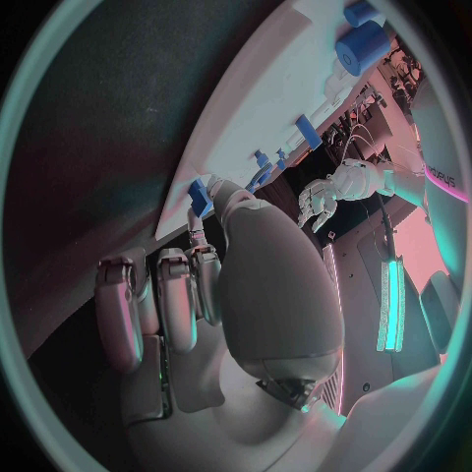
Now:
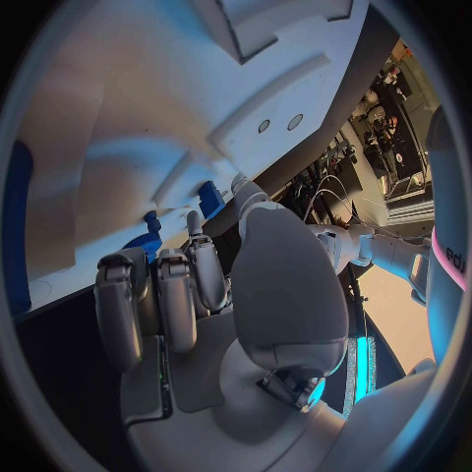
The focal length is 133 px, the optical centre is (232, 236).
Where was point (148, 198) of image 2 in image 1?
[284, 143]
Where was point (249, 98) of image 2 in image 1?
[323, 105]
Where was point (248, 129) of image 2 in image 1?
[321, 115]
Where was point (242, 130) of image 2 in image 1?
[319, 116]
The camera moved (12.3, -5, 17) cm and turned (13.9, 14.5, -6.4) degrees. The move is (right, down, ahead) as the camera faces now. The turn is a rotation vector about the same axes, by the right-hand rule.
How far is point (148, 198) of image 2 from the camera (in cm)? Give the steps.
Same point in image 1: (284, 143)
Lens distortion: too large to triangulate
Depth ~ 10.0 cm
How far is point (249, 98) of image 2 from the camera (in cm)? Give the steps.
Same point in image 1: (323, 105)
Lens distortion: too large to triangulate
Depth ~ 7.4 cm
